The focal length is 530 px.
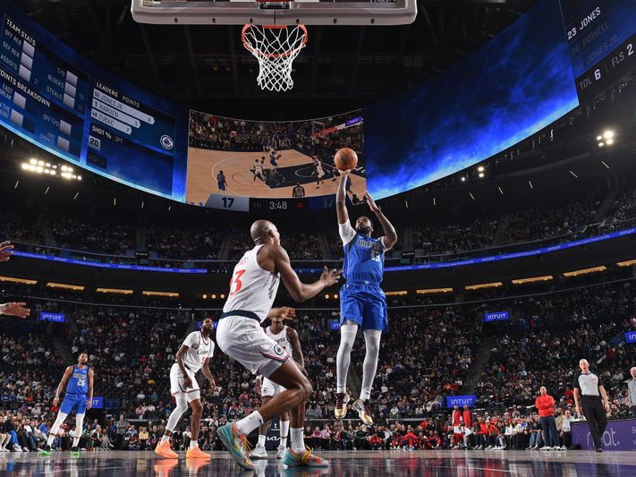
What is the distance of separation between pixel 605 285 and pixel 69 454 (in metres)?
27.3

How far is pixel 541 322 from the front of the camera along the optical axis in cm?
2951

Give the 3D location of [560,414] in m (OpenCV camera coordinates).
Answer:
(6.74, 4.90, 15.07)

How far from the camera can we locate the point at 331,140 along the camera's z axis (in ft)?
104

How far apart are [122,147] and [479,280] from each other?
21.6m

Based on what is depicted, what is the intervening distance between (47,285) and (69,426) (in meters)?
12.4

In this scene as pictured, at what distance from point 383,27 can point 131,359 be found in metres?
21.9

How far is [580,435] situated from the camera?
13.9 metres

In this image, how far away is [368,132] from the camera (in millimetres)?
30687

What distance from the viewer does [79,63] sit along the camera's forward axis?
1025 inches

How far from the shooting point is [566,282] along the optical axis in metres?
31.2

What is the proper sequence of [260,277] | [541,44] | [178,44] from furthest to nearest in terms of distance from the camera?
[178,44] > [541,44] > [260,277]

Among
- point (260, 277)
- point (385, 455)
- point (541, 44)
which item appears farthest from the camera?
point (541, 44)

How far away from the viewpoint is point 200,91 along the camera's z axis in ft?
105

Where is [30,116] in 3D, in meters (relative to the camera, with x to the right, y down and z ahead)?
(-12.62, -5.35, 23.17)

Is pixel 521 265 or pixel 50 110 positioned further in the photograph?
pixel 521 265

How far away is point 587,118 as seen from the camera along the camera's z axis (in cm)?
2807

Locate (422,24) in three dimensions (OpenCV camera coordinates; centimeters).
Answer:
(543, -1111, 2796)

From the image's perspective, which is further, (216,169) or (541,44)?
(216,169)

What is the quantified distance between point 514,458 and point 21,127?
23.1 m

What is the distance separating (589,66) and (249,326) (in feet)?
71.9

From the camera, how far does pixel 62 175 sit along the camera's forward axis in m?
31.0

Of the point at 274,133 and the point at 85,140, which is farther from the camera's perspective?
the point at 274,133
